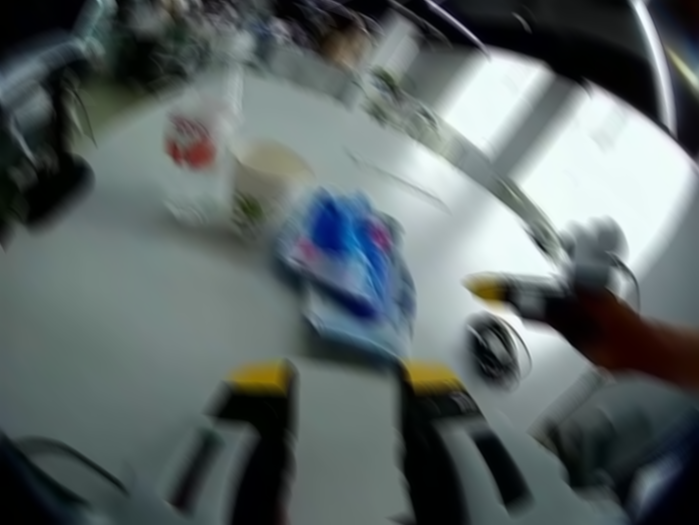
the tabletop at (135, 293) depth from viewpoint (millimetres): 142
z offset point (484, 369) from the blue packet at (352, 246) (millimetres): 47
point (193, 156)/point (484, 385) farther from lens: point (484, 385)
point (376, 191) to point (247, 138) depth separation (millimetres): 93
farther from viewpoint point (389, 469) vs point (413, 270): point (413, 270)
